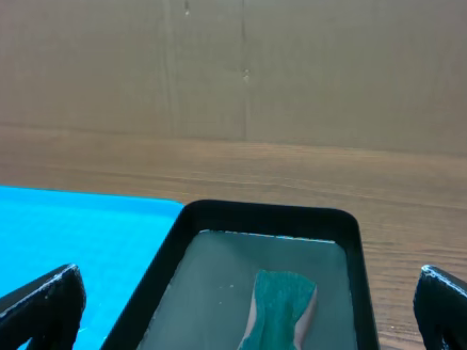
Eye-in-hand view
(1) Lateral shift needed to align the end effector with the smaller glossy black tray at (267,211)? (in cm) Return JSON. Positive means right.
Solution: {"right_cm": 2.0}
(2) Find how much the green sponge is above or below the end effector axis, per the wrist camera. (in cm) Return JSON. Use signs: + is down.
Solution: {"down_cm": 15.3}
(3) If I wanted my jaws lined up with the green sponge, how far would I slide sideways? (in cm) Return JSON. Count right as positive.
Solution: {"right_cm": 2.4}
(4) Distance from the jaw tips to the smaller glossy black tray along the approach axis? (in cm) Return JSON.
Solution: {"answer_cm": 25.5}
